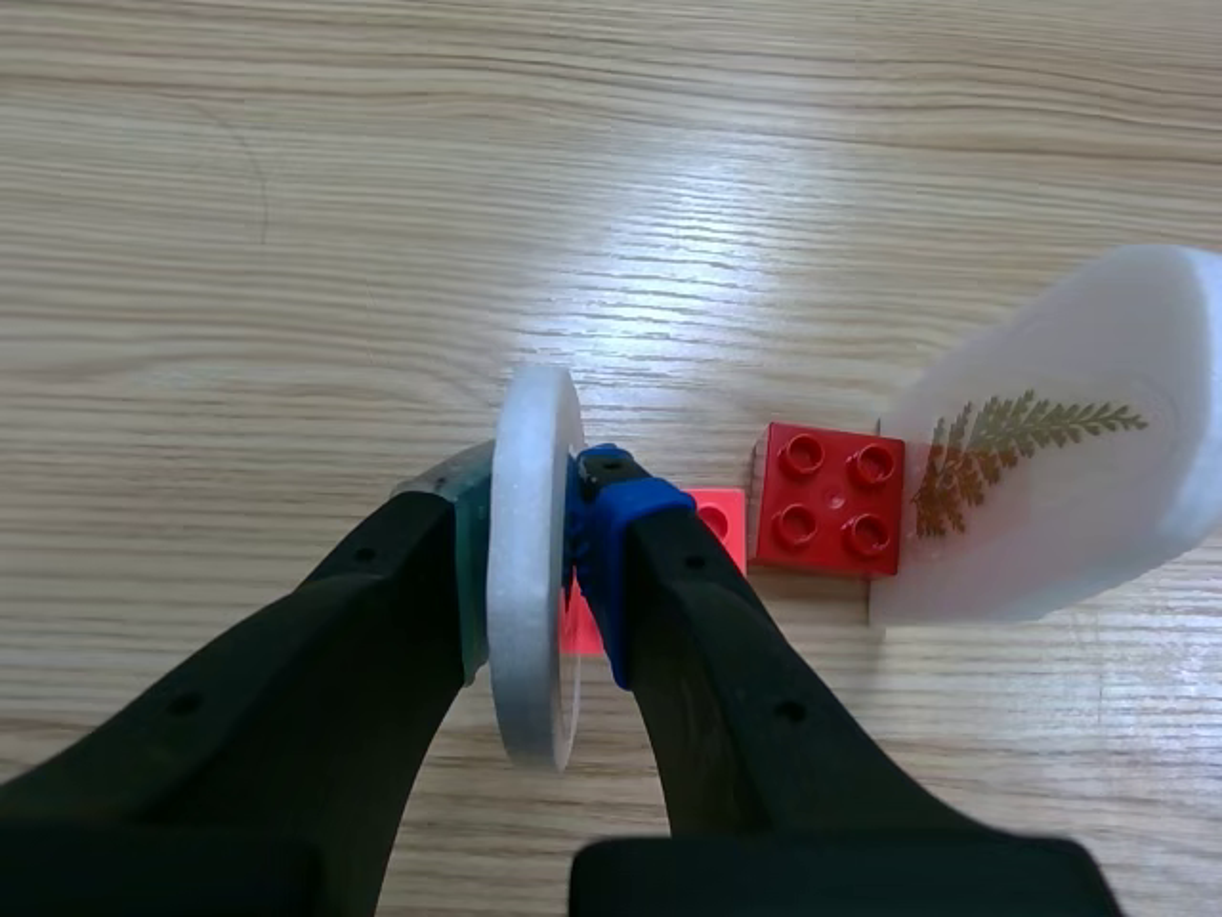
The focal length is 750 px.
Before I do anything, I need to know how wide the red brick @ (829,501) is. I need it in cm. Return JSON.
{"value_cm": 3.3}

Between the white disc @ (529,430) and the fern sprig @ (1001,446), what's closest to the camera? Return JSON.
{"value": "white disc"}

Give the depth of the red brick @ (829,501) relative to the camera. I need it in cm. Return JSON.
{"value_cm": 17.3}

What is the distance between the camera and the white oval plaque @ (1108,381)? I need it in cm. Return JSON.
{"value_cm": 10.6}

